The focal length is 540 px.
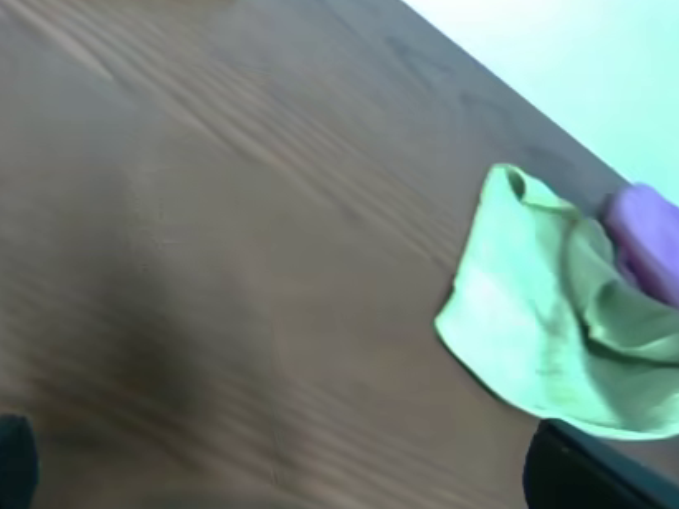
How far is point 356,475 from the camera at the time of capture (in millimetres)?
267

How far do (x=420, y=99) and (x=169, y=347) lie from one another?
35.6cm

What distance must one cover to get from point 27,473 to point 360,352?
22.9cm

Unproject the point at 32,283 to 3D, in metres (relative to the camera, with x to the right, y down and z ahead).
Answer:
(-0.126, 0.012, 0.206)

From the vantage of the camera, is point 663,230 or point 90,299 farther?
point 663,230

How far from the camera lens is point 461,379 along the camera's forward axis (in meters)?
0.352

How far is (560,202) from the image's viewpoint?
22.23 inches

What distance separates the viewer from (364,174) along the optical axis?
0.390 meters

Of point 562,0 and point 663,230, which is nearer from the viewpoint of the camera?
point 562,0

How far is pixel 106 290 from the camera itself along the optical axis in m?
0.226

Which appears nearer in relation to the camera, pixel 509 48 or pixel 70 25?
pixel 70 25

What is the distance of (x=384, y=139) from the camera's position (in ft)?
1.406

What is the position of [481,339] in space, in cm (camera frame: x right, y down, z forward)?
(9.6, 5.9, 38.3)

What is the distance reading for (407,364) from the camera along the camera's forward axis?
0.326 meters

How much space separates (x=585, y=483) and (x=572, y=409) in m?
0.342

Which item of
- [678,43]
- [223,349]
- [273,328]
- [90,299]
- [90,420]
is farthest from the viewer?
[678,43]

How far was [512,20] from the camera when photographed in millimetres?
631

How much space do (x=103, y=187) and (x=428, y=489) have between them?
23.0 cm

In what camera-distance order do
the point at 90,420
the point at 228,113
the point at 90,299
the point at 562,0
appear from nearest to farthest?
1. the point at 90,420
2. the point at 90,299
3. the point at 228,113
4. the point at 562,0

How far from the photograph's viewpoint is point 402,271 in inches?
14.38

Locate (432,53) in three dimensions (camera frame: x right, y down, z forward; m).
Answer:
(0.094, -0.208, 0.570)

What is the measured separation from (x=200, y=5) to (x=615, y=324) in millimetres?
392

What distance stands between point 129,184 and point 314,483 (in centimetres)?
17.0
